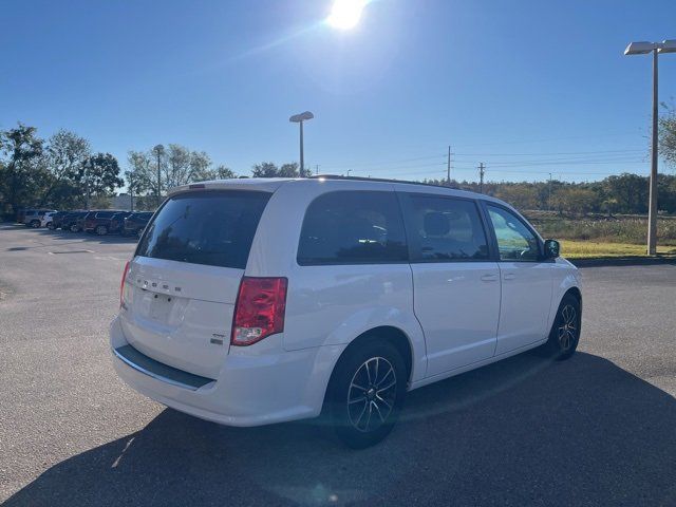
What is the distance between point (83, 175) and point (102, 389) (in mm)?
72019

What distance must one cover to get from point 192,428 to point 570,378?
11.9 feet

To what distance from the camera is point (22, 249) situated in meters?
22.7

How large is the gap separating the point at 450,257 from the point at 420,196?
1.82 ft

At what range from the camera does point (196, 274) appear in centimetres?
352

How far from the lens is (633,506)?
124 inches

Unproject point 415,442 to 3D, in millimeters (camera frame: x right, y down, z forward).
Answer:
(560, 1360, 3980)

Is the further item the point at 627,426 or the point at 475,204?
the point at 475,204

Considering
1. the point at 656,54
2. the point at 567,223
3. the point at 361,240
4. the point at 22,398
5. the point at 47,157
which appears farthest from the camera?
the point at 47,157

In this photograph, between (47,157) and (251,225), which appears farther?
(47,157)

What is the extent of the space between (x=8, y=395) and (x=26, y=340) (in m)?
2.15

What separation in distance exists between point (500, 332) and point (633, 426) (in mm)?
1264

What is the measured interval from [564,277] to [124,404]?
179 inches

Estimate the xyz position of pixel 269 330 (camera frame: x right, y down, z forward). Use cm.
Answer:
(-41, 46, 330)

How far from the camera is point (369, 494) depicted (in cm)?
326

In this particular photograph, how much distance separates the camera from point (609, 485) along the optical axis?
11.1 ft

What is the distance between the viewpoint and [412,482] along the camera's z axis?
341 cm

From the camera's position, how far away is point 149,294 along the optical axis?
12.7 feet

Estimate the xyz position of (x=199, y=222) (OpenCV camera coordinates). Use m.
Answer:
(-0.97, -0.22, 3.84)

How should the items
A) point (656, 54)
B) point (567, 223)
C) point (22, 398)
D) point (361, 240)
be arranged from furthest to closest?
1. point (567, 223)
2. point (656, 54)
3. point (22, 398)
4. point (361, 240)

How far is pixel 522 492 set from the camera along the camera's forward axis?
329 centimetres

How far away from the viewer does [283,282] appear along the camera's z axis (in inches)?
132

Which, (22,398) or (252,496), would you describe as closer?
(252,496)
